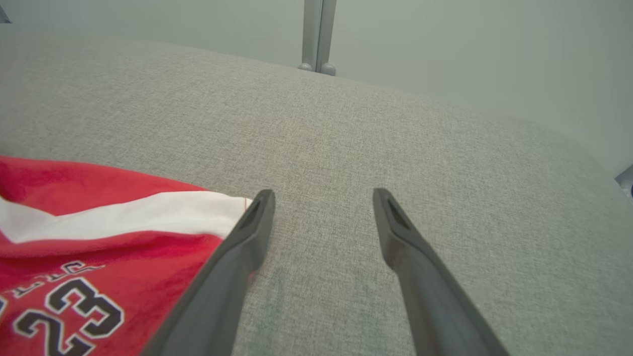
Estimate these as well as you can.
Question: So how far away from us is the garment at <92, 248> in this picture? Round it.
Answer: about 12 cm

Question: Is the point at <284, 16> nearer to the point the photo was taken from than the point at <567, 262>? Answer yes or no.
Answer: no

Question: what depth is the point at <244, 166> at
Round it.
Answer: about 18 cm

Question: what depth is the point at <252, 212> at
Round it.
Answer: about 9 cm

Question: Which is further off, the point at <177, 290> or the point at <69, 106>?
Answer: the point at <69, 106>

Question: I'd like the distance from the camera to the point at <359, 134>. Round it.
Answer: about 23 cm

